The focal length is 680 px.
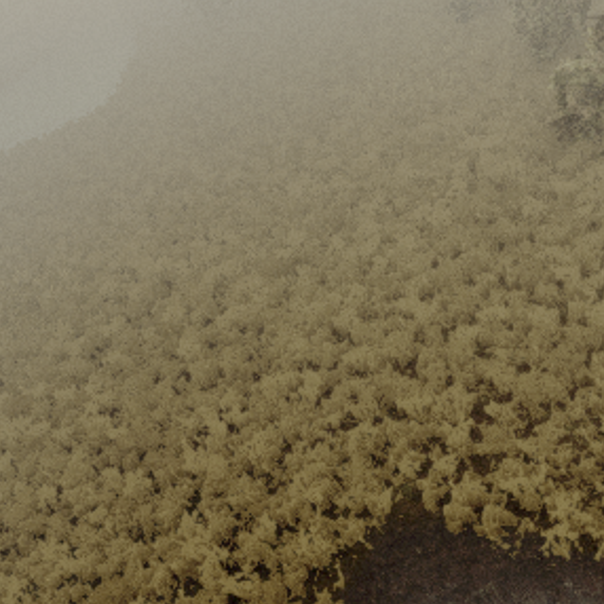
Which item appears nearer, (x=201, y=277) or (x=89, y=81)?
(x=201, y=277)

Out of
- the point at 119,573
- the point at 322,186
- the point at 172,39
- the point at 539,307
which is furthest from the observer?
the point at 172,39

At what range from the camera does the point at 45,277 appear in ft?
70.8

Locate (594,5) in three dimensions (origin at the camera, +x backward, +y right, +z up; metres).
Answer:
(-22.63, 9.37, 9.64)

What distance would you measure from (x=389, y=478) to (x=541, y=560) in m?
2.57

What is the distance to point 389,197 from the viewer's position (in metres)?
18.1

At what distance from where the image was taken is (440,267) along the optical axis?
1404 cm

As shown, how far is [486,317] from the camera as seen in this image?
1276cm

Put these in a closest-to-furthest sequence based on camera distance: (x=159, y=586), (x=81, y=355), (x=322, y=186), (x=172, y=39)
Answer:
(x=159, y=586), (x=81, y=355), (x=322, y=186), (x=172, y=39)

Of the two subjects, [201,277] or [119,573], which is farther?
[201,277]

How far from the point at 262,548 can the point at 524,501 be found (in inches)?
154

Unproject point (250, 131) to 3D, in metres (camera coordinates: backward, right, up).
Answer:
(-26.11, -2.09, 6.63)

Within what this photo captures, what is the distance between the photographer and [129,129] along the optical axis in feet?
105

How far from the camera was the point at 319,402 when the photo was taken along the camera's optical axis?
13.1 m

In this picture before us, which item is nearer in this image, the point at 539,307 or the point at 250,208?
the point at 539,307

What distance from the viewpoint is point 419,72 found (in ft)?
77.3

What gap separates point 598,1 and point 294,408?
19.3 meters

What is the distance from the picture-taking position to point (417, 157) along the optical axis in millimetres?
18582

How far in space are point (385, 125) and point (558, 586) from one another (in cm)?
1550

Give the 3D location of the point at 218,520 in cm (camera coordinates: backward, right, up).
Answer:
(-1112, -141, -360)

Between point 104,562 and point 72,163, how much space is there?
24.1 m

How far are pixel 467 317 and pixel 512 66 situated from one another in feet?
38.5
